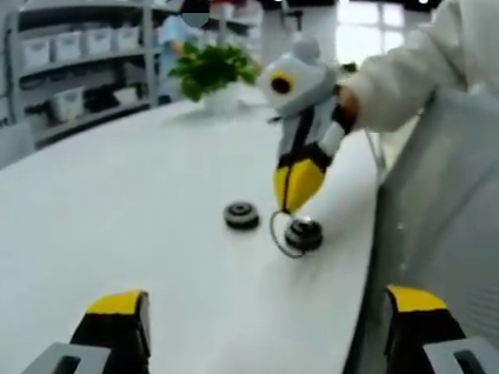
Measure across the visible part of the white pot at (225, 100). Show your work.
Actual size ≈ 14.5 cm
Edge pixels: (204, 110), (237, 94)
Apparent size = √((237 − 204)² + (110 − 94)²) = 37 px
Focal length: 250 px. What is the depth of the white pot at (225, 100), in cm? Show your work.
Distance = focal length × actual size ÷ apparent size = 250 × 14.5 ÷ 37 = 98.0 cm
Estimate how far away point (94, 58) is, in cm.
170.4
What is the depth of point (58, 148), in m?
0.717
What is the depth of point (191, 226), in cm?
30.1
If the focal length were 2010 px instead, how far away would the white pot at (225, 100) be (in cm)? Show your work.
Distance = focal length × actual size ÷ apparent size = 2010 × 14.5 ÷ 37 = 787.7 cm
